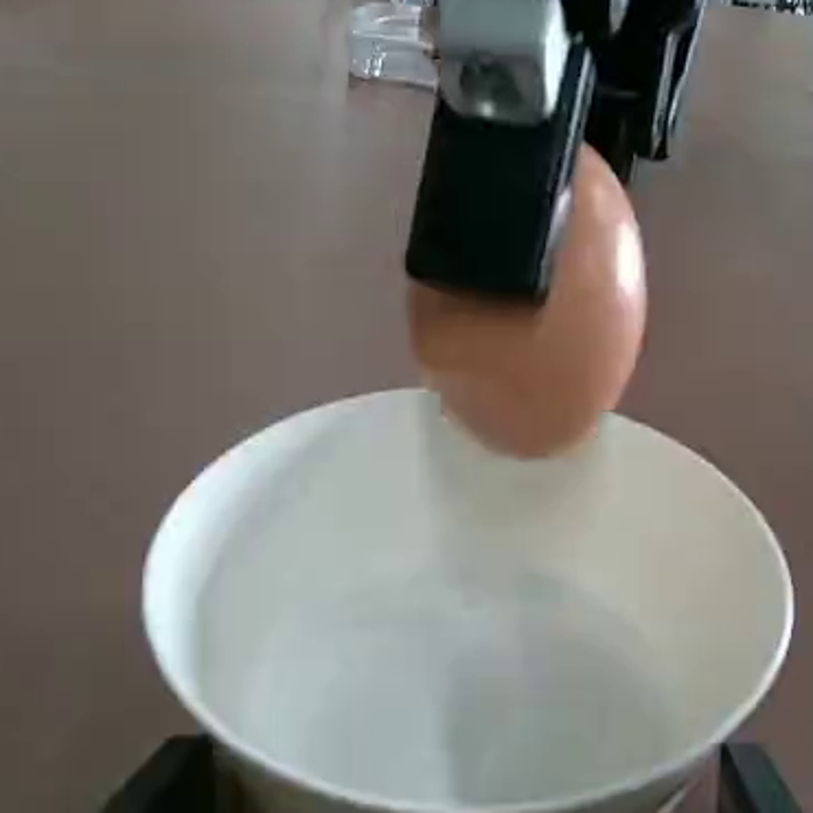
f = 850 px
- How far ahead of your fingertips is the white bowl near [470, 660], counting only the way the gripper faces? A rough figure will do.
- About 3 centimeters.
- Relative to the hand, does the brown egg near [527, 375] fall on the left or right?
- Right.
